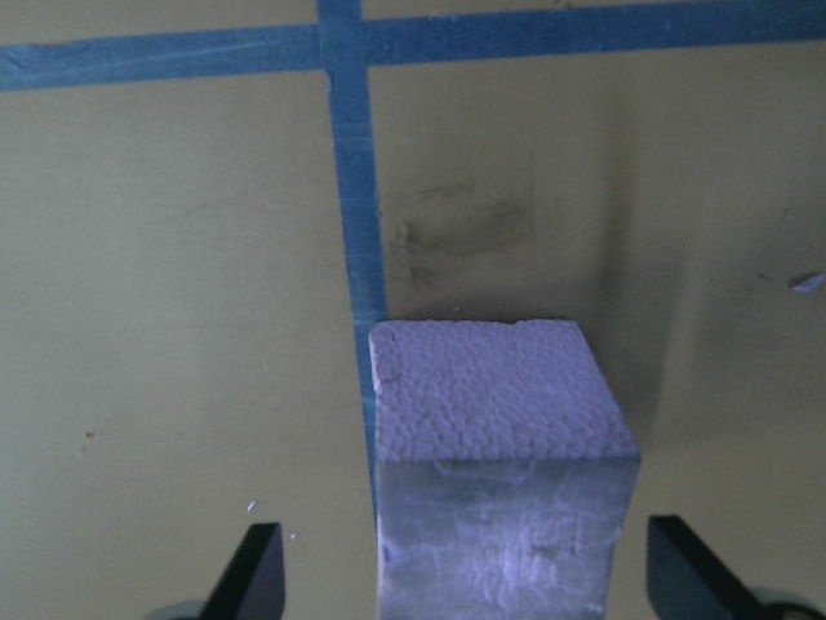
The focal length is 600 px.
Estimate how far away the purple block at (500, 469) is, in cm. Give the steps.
True span ≈ 5.7 cm
Opposite edges: (375, 471), (637, 468)
Span in the image = √((637 − 375)² + (471 − 468)²) = 262 px
Depth = focal length × true span / span in the image = 600 × 5.7 / 262 = 13.1 cm
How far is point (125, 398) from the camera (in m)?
0.18
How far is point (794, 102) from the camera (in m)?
0.15
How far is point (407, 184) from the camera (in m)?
0.15
